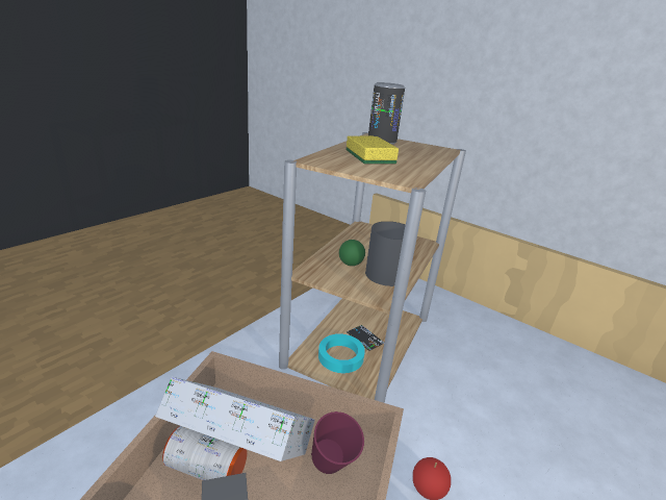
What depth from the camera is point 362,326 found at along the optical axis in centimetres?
105.8

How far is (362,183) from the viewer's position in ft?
3.413

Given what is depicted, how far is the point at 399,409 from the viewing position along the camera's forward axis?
73.9 centimetres

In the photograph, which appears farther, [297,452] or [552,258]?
[552,258]

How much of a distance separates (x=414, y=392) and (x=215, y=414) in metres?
0.453

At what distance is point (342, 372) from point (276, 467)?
258 mm

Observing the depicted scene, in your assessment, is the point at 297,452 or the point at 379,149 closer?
the point at 297,452

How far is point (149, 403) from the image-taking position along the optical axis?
796 millimetres

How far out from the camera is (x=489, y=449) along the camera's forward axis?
76.7cm

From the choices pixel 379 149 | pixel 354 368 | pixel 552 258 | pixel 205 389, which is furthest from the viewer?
pixel 552 258

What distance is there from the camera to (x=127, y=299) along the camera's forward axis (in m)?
2.586

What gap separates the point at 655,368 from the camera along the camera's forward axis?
97.7cm

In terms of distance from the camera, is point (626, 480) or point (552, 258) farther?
point (552, 258)

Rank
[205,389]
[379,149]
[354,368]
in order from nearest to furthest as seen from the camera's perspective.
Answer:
[205,389] < [379,149] < [354,368]

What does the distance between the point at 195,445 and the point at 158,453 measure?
100 millimetres

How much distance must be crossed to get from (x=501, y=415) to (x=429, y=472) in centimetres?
27.2

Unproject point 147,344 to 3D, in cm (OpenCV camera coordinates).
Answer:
(-102.8, 52.1, 223.7)

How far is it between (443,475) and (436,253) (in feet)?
1.691

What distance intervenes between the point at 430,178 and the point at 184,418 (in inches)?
21.38

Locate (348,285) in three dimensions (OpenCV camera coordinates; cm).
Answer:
(3.0, 7.1, 79.4)

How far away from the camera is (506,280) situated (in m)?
1.141

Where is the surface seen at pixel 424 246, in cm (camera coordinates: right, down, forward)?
(22.2, -0.9, 98.5)

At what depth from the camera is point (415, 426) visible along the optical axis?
2.625 feet
